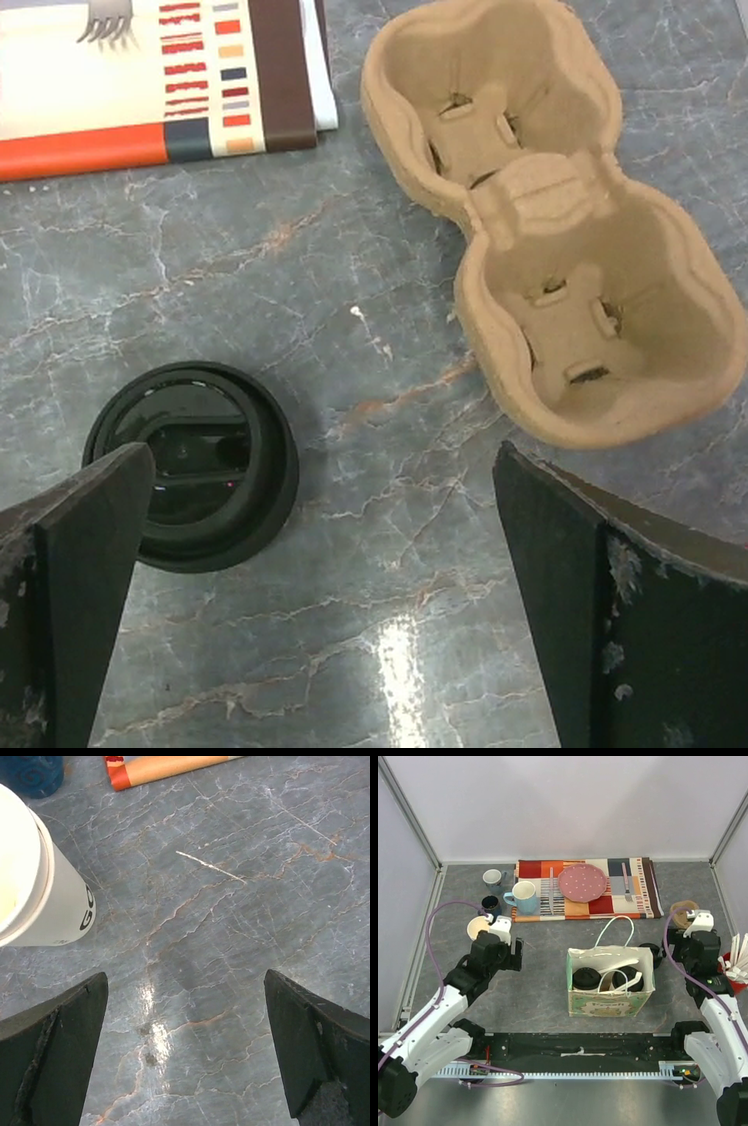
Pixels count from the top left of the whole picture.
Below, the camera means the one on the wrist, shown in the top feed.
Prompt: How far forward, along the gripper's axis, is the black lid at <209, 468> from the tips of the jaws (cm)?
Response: Around 5.0 cm to go.

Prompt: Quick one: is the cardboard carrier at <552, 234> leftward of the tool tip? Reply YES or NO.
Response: NO.

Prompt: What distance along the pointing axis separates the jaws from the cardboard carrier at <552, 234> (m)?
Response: Roughly 0.129 m.

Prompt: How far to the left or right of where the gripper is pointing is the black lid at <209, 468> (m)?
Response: 0.046 m to the left, more or less.

